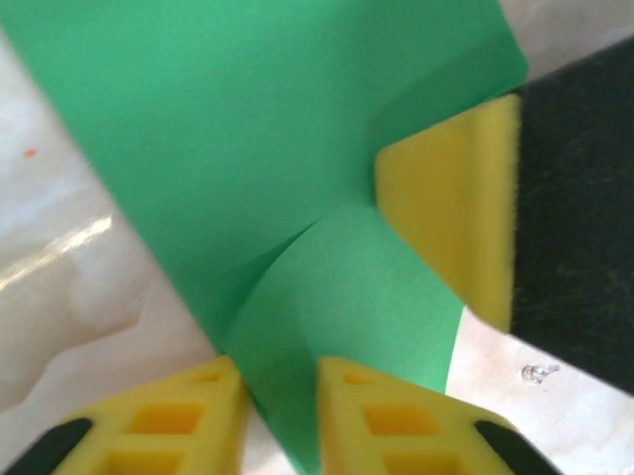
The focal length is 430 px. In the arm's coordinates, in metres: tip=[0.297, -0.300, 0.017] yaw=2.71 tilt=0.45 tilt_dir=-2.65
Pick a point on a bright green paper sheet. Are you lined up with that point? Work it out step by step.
Bright green paper sheet: pixel (233, 91)
Spot straight below the gripper: (282, 374)
Gap right in the image ≈ -0.011 m
Gap up in the image ≈ 0.061 m
Image right, in the arm's axes = (cos(yaw), sin(yaw)) = (cos(2.71), sin(2.71)) = (-0.908, 0.418)
Image up, in the arm's axes = (-sin(yaw), cos(yaw)) = (-0.418, -0.908)
Move = gap right × image right + gap up × image up = -0.011 × (-0.908, 0.418) + 0.061 × (-0.418, -0.908) = (-0.016, -0.060) m
Target = tip + move = (0.297, -0.300) + (-0.016, -0.060) = (0.281, -0.360) m
Length of the move = √((-0.016)² + (-0.060)²) = 0.062 m
Lined up (within 0.02 m)? 0.062 ≥ 0.02, so no
